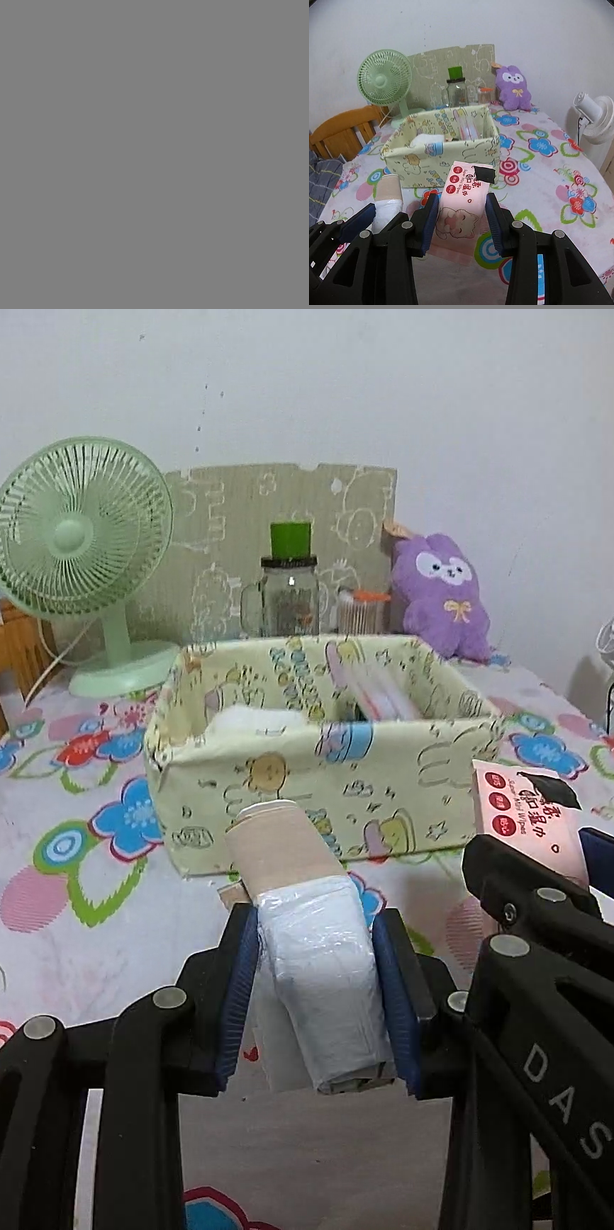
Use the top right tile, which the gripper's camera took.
The picture puts point (357, 118) at a depth of 0.650 meters.
The distance of point (527, 156) from the yellow cartoon-print fabric box at (439, 162) is about 0.198 meters.
As for the yellow cartoon-print fabric box at (439, 162) and point (440, 44), the farther away is point (440, 44).
In this image, the depth of point (515, 221) is roughly 0.075 meters.
Looking through the camera, point (527, 156) is about 0.301 meters away.
Point (411, 131) lies at roughly 0.331 meters from the camera.
